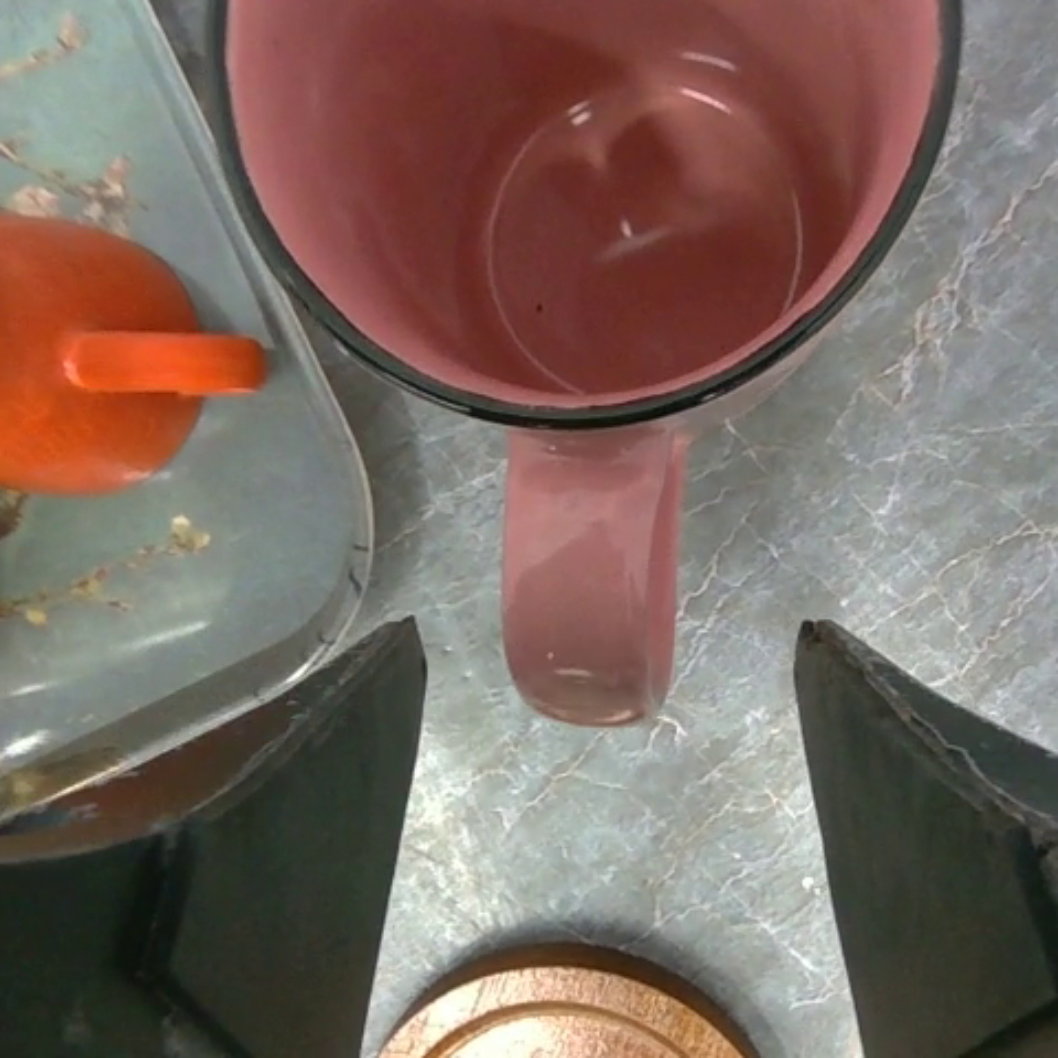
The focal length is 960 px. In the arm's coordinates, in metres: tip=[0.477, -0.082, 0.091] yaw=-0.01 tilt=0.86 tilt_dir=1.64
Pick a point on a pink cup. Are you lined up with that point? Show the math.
Pink cup: pixel (578, 192)
Going straight down, the gripper lands at: (606, 639)
Offset right in the picture ≈ -0.013 m
Offset up in the picture ≈ 0.092 m
Picture right, in the arm's axes = (cos(yaw), sin(yaw)) = (cos(-0.01), sin(-0.01)) = (1.000, -0.010)
Picture up, in the arm's axes = (-sin(yaw), cos(yaw)) = (0.010, 1.000)
Move = offset right · picture right + offset up · picture up = -0.013 · (1.000, -0.010) + 0.092 · (0.010, 1.000) = (-0.012, 0.092) m
New position = tip + move = (0.477, -0.082) + (-0.012, 0.092) = (0.465, 0.010) m
Length of the move = √((-0.012)² + 0.092²) = 0.093 m
Lined up (within 0.02 m)? 0.093 ≥ 0.02, so no
